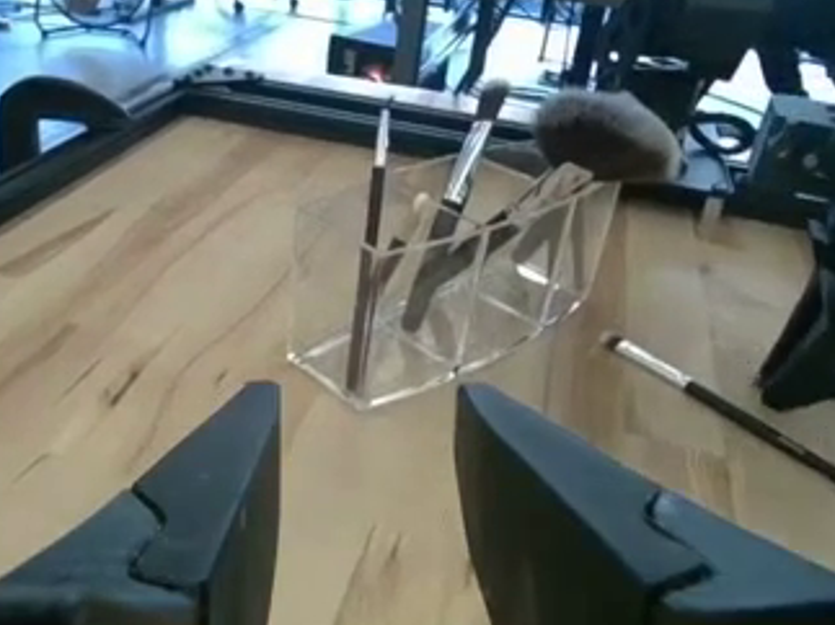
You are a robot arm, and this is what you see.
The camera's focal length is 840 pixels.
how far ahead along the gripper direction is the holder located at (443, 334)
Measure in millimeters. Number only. 271
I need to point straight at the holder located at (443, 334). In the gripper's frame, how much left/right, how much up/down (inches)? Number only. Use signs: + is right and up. (+2.3, -4.2)
